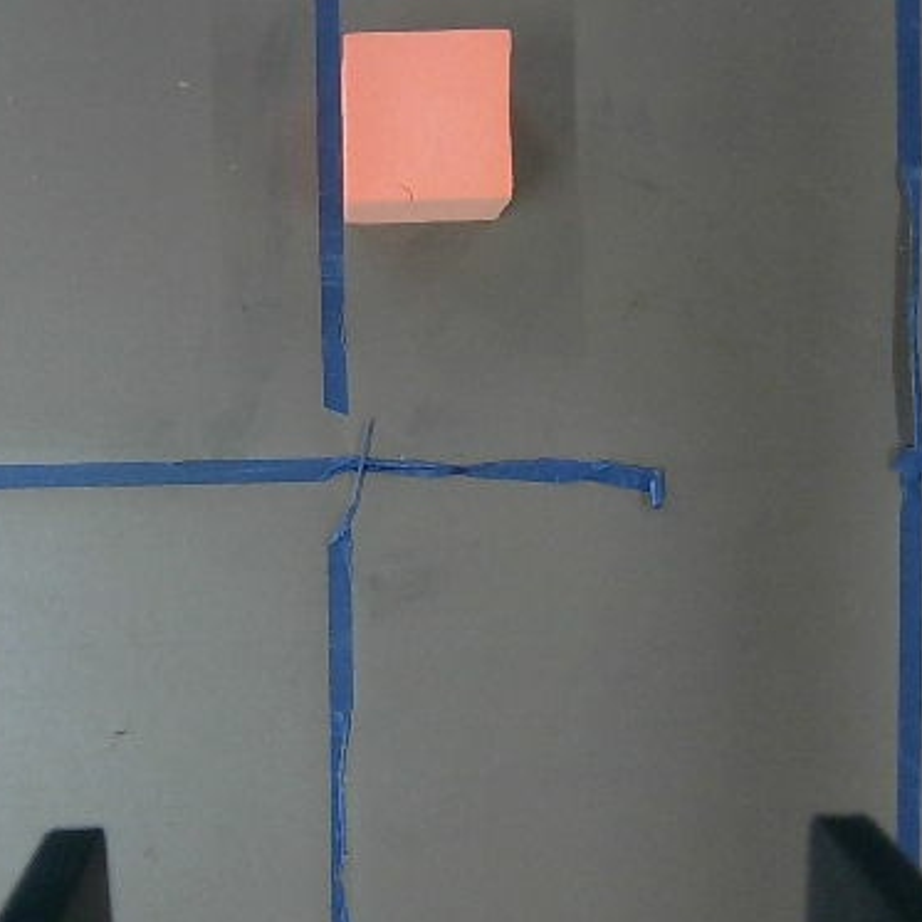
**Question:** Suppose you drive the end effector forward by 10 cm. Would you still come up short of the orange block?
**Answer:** Yep.

